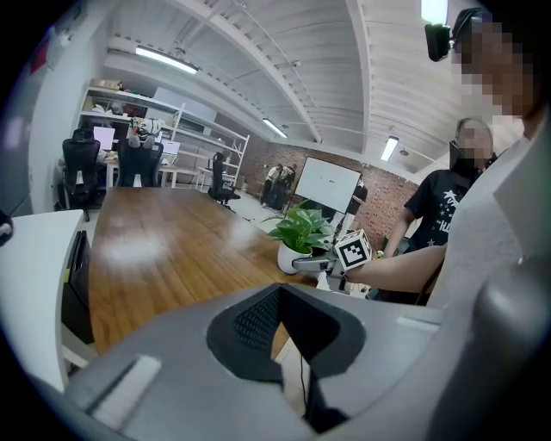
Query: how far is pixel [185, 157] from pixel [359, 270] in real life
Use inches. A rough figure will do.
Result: 180
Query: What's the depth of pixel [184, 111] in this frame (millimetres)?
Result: 1778
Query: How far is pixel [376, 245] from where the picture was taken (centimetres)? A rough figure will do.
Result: 313
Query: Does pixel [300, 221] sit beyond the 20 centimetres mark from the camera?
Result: Yes
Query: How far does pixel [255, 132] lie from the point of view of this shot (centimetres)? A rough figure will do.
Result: 383
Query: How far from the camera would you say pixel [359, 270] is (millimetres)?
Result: 278
